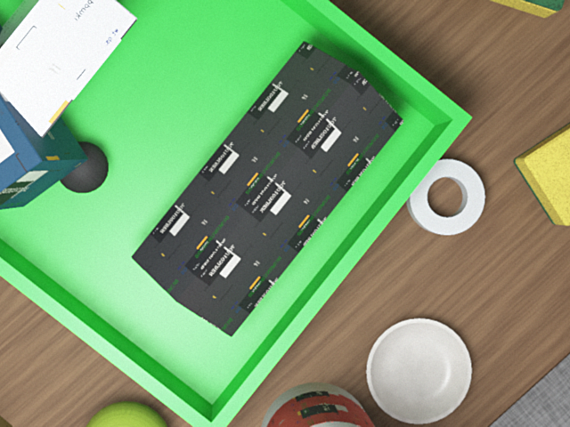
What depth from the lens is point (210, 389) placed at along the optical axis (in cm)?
88.7

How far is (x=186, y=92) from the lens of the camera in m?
0.882

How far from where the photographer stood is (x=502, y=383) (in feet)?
2.960

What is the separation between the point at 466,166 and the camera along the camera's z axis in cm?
87.8

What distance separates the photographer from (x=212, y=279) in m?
0.800

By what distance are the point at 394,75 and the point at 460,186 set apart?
4.66 inches

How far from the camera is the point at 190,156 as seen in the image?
2.896 ft

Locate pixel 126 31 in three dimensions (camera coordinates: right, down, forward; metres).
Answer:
(-0.110, -0.126, 0.783)

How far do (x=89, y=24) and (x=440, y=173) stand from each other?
0.291 meters

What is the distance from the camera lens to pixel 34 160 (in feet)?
2.484

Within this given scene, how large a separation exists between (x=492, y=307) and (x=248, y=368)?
0.204 m

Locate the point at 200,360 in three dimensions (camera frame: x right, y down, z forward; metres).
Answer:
(-0.066, 0.115, 0.886)

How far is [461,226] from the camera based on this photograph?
2.884 ft

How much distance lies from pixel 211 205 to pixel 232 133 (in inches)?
2.35

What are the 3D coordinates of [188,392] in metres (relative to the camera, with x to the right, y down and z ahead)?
(-0.073, 0.136, 0.858)

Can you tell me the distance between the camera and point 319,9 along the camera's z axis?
814mm

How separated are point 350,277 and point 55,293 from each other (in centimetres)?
22.9

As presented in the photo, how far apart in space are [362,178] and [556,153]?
0.490 ft

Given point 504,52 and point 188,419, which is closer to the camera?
point 188,419
